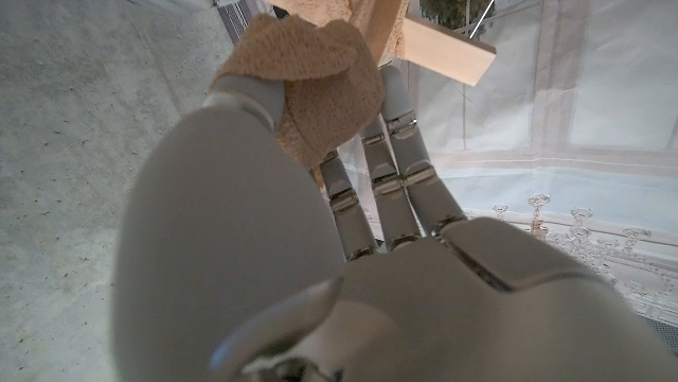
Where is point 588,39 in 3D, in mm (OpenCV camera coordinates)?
(261, -148, 243)

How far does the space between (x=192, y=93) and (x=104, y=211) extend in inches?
14.76

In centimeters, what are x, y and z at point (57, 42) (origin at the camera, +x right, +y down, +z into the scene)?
(-59.3, -30.3, 50.8)

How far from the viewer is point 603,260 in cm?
37.6

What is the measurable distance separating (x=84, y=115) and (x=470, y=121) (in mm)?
814

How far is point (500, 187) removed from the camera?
0.390 metres

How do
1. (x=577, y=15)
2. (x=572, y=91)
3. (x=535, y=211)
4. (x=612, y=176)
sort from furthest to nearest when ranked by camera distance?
(x=535, y=211), (x=612, y=176), (x=572, y=91), (x=577, y=15)

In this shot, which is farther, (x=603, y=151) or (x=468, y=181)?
(x=468, y=181)

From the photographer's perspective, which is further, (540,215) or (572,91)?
(540,215)

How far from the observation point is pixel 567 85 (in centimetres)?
26.6

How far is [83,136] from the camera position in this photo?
553 mm

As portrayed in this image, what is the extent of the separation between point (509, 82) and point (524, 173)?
131mm

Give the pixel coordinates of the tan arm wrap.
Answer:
[308,72]

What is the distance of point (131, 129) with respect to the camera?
0.619 m

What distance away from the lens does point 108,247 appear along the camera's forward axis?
0.612 m

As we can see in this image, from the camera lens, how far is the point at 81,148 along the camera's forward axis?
1.814 feet

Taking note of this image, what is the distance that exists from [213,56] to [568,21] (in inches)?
33.08

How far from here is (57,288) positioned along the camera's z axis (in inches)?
21.77
